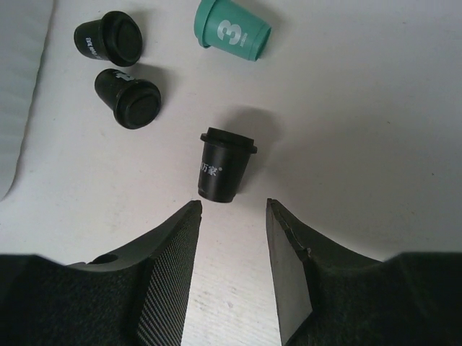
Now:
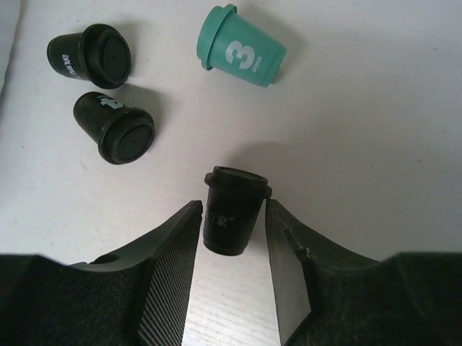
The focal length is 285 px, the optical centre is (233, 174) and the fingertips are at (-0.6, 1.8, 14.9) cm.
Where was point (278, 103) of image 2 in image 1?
[265, 75]
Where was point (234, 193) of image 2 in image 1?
[221, 146]
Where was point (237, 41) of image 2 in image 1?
[226, 20]
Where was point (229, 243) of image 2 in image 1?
[218, 190]
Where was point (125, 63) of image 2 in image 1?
[137, 44]
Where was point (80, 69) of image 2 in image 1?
[100, 49]
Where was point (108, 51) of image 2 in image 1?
[122, 33]
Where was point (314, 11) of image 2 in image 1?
out of view
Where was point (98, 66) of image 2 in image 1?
[114, 46]
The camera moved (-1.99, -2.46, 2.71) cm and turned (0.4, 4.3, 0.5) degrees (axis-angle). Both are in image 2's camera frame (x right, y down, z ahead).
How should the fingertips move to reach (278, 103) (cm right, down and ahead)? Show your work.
Match in image 1: (265, 75)
Lens distortion: small
Without the rotation = (265, 75) rotated by (-0.4, -4.3, -0.5) degrees = (243, 78)
Shift in x = 243 - 278 = -35 px
Pixels from centre = 243 - 233 = 10 px
Depth = (focal length × move right - pixels from centre × move ahead) / shift = (285 × (-1.99) - 10 × 2.71) / (-35) = (-567.15 - 27.1) / (-35) = -594.25 / (-35) = 17.0 cm
Right of the camera = (x - centre x) × depth / focal length = (278 - 233) × 17.0 / 285 = 2.7 cm
Down from the camera = (y - centre y) × depth / focal length = (103 - 174) × 17.0 / 285 = -4.2 cm
Offset = (right, down, depth) - fingertips = (2.7, -4.2, 17.0) - (-0.6, 1.8, 14.9) = (3.3, -6.0, 2.1) cm
Between the fingers? no
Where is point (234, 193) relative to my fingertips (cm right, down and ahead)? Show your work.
Match in image 1: (221, 146)
Lens distortion: small
Without the rotation = (221, 146) rotated by (-0.4, -4.3, -0.5) degrees = (199, 148)
Shift in y = 148 - 193 = -45 px
Pixels from centre = 148 - 174 = -26 px
Depth = (focal length × move down - pixels from centre × move ahead) / shift = (285 × (-2.46) - (-26) × 2.71) / (-45) = (-701.1 - (-70.46)) / (-45) = -630.64 / (-45) = 14.0 cm
Right of the camera = (x - centre x) × depth / focal length = (234 - 233) × 14.0 / 285 = 0.0 cm
Down from the camera = (y - centre y) × depth / focal length = (193 - 174) × 14.0 / 285 = 0.9 cm
Offset = (right, down, depth) - fingertips = (0.0, 0.9, 14.0) - (-0.6, 1.8, 14.9) = (0.6, -0.9, -0.9) cm
Between the fingers? maybe
